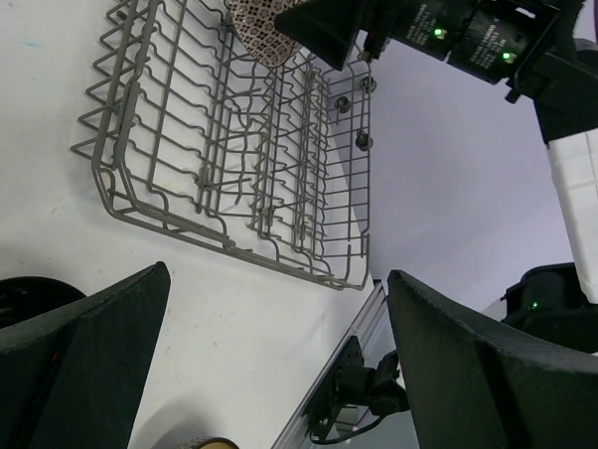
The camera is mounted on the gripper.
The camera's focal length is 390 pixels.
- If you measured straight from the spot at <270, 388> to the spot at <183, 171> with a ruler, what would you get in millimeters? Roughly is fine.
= 317
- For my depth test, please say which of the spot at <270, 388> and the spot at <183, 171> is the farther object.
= spot at <270, 388>
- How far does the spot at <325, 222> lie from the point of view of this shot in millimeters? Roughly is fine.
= 705
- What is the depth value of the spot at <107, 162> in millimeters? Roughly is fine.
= 364
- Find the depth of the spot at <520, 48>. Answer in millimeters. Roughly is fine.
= 309
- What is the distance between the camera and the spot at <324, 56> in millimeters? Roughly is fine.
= 352
